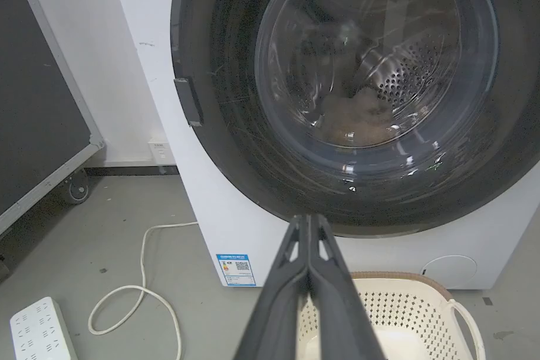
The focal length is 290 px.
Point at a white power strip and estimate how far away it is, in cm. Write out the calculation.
Position in the image: (46, 355)
Edges: (15, 358), (70, 339)
Span in pixels = √((70 − 15)² + (358 − 339)²) = 58 px
Actual span ≈ 11.6 cm
Depth = focal length × actual span ÷ span in pixels = 290 × 11.6 ÷ 58 = 58.0 cm
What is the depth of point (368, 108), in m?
0.441
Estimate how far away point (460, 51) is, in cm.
37.0
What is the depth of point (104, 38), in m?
0.871
